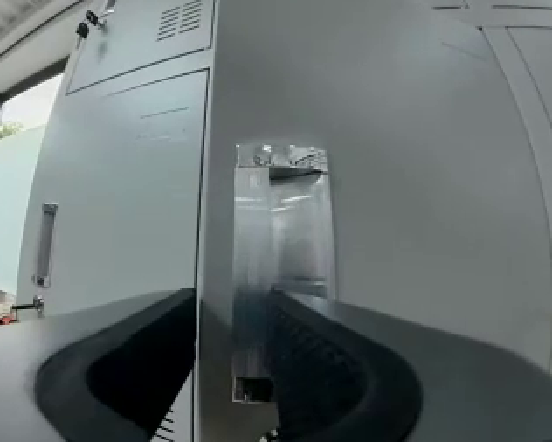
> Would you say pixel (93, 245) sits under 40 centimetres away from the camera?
yes
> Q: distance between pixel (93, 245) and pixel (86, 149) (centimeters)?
12.4
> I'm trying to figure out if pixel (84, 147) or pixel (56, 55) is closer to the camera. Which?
pixel (84, 147)
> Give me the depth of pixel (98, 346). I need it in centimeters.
5.8
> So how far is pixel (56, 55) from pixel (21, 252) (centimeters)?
214.1
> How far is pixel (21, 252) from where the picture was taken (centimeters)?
27.2
